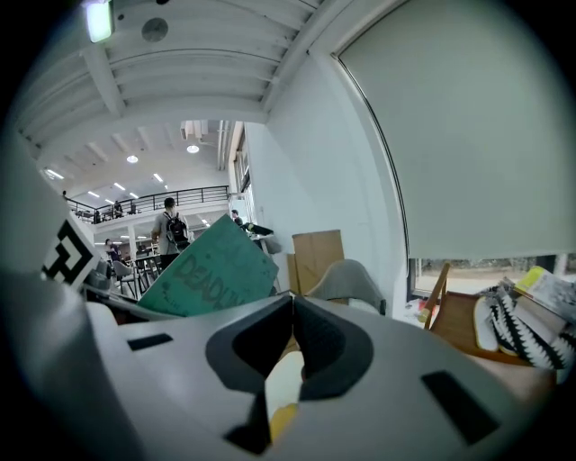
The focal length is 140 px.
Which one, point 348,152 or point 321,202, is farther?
point 321,202

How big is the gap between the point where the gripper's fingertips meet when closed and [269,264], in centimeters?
16.4

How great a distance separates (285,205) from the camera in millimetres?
1572

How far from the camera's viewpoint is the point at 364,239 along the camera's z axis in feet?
2.56

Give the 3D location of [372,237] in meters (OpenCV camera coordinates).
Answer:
(0.445, 0.042, 0.723)

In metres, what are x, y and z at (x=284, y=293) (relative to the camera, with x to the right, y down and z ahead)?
(-0.123, 0.794, 1.622)

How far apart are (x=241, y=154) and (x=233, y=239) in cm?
547.2

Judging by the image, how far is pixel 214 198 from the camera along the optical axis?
591.1cm

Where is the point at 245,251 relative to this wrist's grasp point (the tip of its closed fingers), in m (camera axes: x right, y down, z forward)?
(-0.083, -0.014, 0.131)

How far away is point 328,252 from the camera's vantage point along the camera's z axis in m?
1.04

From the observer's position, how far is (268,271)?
0.844 feet

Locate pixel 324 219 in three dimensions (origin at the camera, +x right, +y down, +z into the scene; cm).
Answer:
(23.5, -8.4, 105.9)

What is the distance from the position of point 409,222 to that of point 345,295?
0.64 metres

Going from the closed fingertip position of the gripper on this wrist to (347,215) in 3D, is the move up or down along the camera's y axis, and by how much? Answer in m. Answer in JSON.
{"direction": "up", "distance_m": 0.147}

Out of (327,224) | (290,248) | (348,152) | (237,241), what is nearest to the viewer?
(237,241)

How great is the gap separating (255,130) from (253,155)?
460mm

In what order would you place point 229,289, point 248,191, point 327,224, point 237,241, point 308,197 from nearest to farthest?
1. point 229,289
2. point 237,241
3. point 327,224
4. point 308,197
5. point 248,191

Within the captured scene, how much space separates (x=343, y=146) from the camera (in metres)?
0.77

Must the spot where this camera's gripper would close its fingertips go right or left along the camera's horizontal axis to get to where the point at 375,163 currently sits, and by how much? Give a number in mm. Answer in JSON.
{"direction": "right", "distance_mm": 432}

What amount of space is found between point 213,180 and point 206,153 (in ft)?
4.30

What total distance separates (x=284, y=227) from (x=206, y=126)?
502.7 cm

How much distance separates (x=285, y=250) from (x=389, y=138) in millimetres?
1571

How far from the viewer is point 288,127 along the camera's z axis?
1.24 metres

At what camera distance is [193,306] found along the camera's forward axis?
152 mm

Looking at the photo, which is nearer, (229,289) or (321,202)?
(229,289)

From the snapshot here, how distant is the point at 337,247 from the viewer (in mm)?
963

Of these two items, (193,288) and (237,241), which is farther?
(237,241)
